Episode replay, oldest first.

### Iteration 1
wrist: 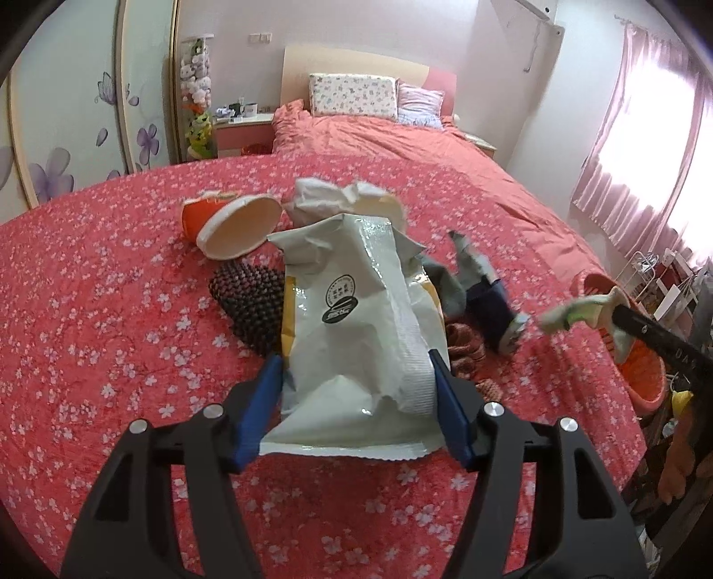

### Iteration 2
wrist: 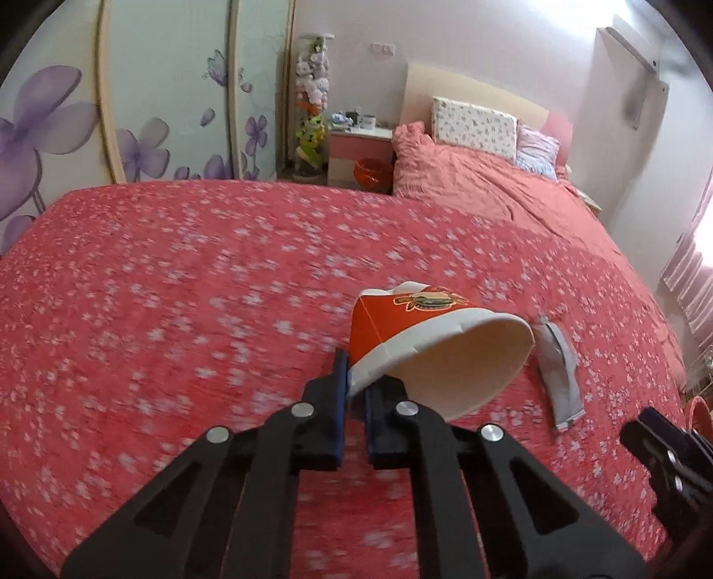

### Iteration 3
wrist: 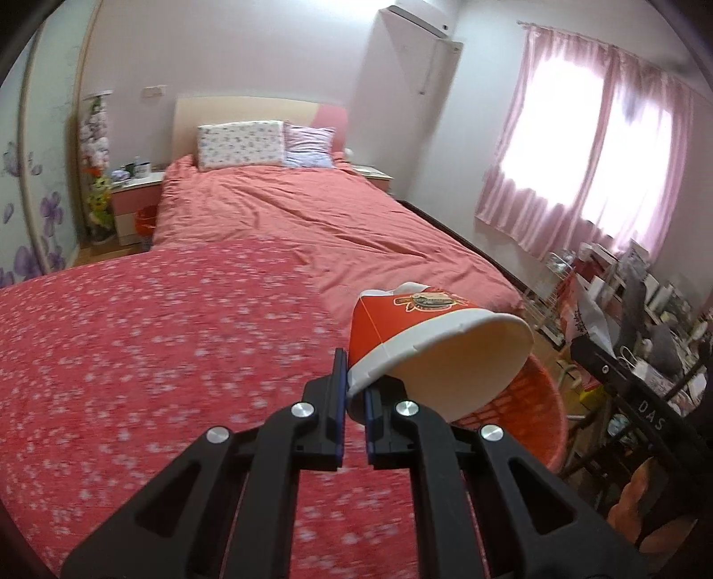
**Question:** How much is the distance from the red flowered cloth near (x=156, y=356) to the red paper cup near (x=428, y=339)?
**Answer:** 28.6 cm

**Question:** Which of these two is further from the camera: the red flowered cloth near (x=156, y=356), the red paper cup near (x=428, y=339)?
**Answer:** the red flowered cloth

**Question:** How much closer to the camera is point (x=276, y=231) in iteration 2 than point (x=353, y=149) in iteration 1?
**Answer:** 92.9 cm

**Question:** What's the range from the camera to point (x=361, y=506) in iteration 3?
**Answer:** 17.6 cm

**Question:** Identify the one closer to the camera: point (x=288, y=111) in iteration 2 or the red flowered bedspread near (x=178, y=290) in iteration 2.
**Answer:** the red flowered bedspread near (x=178, y=290) in iteration 2

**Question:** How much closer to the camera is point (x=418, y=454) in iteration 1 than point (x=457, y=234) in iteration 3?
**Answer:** 262.8 cm

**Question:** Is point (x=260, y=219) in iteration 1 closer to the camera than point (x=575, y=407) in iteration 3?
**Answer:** yes

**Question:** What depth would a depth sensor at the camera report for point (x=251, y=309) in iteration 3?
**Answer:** 33.2 cm

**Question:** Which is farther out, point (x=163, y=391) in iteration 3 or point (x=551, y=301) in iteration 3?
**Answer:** point (x=551, y=301) in iteration 3

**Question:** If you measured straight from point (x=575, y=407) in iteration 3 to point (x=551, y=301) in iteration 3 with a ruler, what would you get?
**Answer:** 101.5 cm

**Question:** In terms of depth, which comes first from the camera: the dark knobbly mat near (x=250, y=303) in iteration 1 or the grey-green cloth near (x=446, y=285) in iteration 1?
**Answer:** the dark knobbly mat

